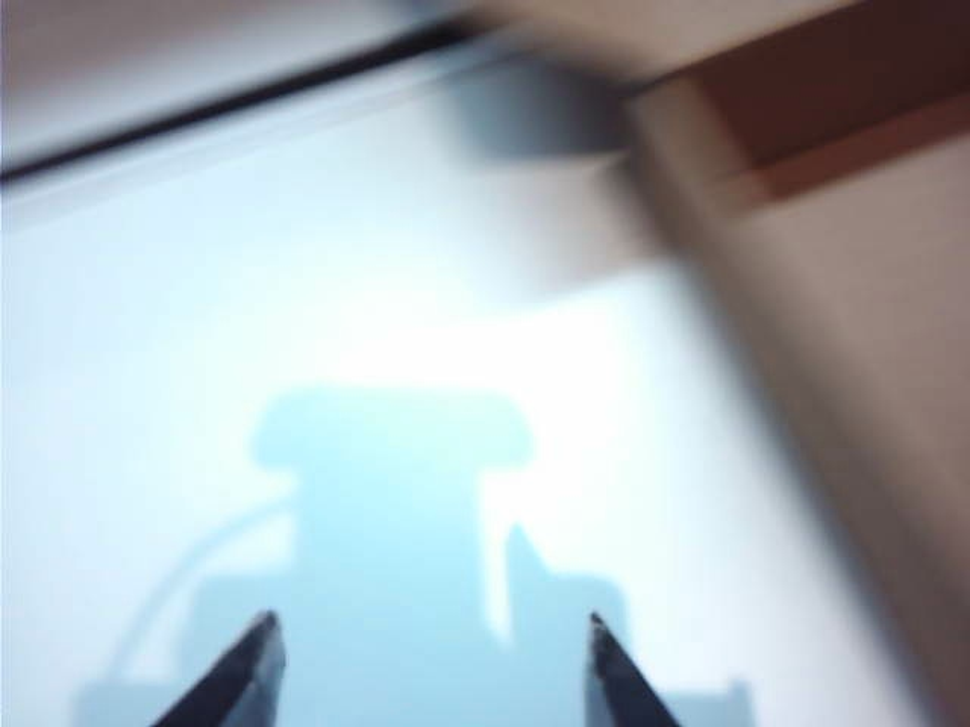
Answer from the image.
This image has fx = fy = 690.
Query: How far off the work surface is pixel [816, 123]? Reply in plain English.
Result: It's 0.8in up.
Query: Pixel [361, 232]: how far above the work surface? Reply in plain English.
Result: It's 0.0in up.
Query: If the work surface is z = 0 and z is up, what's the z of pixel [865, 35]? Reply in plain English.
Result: It's 2.0in up.
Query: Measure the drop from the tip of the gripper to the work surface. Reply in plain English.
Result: I'd estimate 4.3in.
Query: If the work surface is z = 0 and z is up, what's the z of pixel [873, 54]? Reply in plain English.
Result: It's 1.7in up.
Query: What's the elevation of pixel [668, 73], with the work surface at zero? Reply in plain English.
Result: It's 2.5in up.
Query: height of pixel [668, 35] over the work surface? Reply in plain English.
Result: It's 2.5in up.
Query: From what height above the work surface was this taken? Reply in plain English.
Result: It's 8.3in up.
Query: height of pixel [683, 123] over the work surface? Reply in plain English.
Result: Its height is 2.2in.
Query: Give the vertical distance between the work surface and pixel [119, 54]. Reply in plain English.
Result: It's 0.0in up.
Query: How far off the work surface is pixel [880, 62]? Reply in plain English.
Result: It's 1.5in up.
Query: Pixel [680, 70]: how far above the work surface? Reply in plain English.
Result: Its height is 2.4in.
